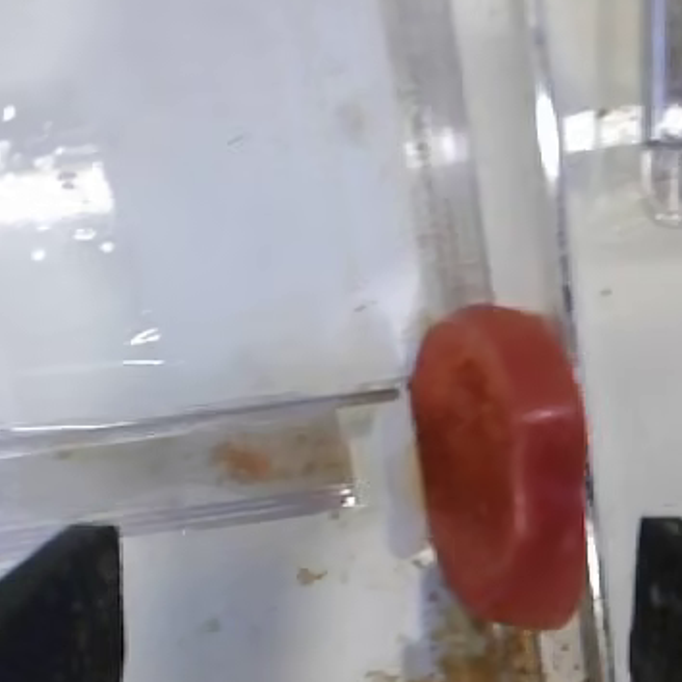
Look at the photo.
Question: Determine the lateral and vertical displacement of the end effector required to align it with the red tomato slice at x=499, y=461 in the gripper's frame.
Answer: 3.1cm right / 3.5cm down

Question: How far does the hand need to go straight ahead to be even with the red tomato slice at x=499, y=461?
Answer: roughly 10.4cm

